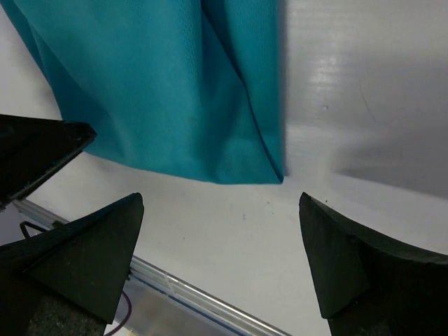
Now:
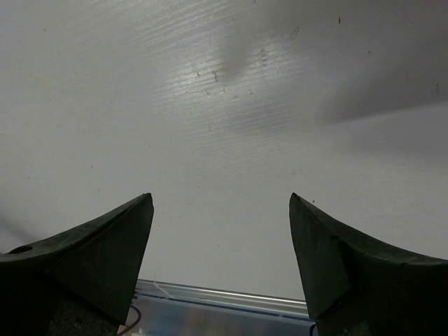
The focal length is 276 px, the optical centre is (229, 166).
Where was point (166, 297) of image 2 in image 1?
[168, 294]
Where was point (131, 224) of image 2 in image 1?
on the gripper
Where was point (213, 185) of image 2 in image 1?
[416, 193]
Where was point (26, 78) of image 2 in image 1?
out of view
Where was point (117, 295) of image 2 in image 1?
on the gripper
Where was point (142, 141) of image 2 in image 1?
[355, 76]
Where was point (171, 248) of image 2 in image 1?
[231, 247]
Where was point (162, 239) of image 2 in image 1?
[228, 233]
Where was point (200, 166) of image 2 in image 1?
[427, 156]
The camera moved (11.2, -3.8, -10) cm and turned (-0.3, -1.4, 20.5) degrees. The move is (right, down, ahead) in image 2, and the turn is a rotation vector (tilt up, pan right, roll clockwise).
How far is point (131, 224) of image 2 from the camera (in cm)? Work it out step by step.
Same point in image 1: it moves with the camera, so can't triangulate
Estimated depth ≈ 11.7 cm
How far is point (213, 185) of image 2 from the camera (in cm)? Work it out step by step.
Same point in image 1: (416, 193)
Lens distortion: small
With the camera's turn undone = (416, 193) rotated by (0.3, 1.4, -20.5) degrees = (423, 122)
Shift in x = 423 − 213 = 210 px
Pixels from centre = 423 − 229 = 194 px
Depth = (focal length × move right − pixels from centre × move ahead) / shift = (276 × 11.2 − 194 × (-10)) / 210 = (3091.2 − (-1940)) / 210 = 5031.2 / 210 = 24.0 cm
